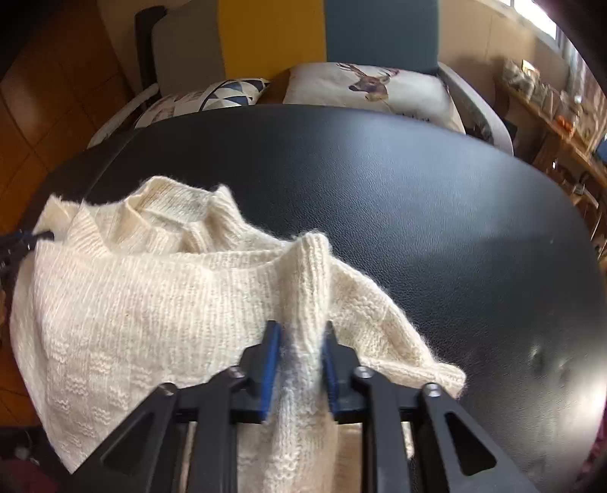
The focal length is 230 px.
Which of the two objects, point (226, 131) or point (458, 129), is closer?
point (226, 131)

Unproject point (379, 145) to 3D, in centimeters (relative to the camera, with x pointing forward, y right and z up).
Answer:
(22.6, 9.0, 13.2)

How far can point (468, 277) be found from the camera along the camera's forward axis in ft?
0.489

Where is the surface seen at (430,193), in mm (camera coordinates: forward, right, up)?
(189, 125, 67)

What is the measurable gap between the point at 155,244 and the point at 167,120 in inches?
13.46

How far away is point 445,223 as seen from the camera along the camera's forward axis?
0.174 meters

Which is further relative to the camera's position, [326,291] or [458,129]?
[458,129]

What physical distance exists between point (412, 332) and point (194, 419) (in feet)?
0.396

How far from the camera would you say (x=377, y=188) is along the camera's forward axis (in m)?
0.196

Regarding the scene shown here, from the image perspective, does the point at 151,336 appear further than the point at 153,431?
Yes

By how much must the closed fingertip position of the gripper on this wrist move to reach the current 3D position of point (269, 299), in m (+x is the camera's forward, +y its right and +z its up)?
(0.005, -0.018, 0.016)

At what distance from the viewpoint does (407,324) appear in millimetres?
124

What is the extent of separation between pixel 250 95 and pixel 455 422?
82.3 cm

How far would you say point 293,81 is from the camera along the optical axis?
0.525 metres

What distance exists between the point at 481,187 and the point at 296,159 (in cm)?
20.9

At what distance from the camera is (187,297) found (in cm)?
12.9

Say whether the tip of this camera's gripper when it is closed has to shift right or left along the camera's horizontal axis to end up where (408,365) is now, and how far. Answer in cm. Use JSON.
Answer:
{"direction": "right", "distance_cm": 6.0}

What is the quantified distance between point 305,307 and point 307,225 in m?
0.086

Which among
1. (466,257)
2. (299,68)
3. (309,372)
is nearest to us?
(309,372)

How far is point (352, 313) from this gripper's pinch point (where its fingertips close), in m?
0.031

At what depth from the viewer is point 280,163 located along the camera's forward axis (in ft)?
0.732

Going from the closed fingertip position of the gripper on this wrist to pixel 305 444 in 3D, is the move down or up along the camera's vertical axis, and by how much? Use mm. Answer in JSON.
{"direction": "down", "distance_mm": 44}

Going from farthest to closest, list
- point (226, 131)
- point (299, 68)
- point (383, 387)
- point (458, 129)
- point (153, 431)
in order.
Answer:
point (299, 68) > point (458, 129) > point (226, 131) > point (383, 387) > point (153, 431)

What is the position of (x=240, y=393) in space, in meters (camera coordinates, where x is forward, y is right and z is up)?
(0.072, -0.020, -0.046)

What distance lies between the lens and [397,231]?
0.571 feet

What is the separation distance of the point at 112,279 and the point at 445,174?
31.5 centimetres

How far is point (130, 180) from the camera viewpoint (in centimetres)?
25.5
